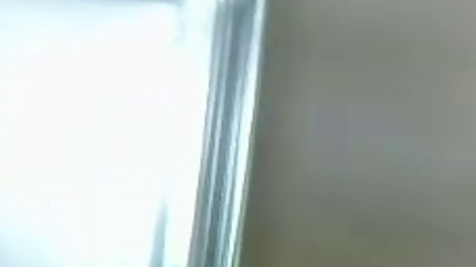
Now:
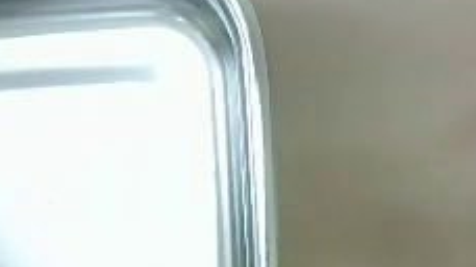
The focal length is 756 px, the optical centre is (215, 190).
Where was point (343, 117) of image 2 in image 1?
[415, 57]
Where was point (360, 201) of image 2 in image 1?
[428, 167]
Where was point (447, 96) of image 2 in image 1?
out of view
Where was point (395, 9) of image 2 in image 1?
out of view
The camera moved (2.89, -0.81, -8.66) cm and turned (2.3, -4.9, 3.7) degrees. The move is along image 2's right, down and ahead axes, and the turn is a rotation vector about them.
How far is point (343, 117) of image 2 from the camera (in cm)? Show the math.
Match in image 1: (415, 57)
Lens distortion: too large to triangulate
Depth ≈ 32.5 cm
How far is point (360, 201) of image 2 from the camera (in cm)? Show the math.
Match in image 1: (428, 167)
Lens distortion: too large to triangulate
Depth ≈ 32.7 cm
